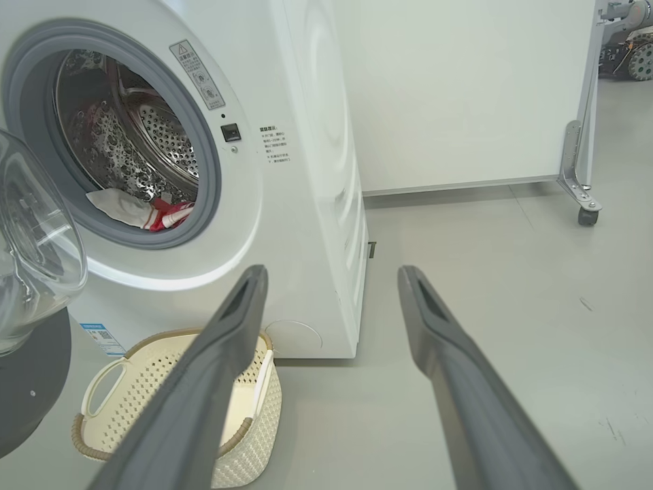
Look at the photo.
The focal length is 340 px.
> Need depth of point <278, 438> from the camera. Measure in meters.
Around 0.523 meters.
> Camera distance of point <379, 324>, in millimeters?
Around 682 millimeters.
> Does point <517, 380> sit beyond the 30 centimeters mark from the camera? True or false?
True.
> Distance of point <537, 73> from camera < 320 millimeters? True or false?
False.
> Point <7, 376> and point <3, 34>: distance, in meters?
Around 0.397 meters.
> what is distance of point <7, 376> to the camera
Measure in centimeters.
Around 29.3 centimeters.
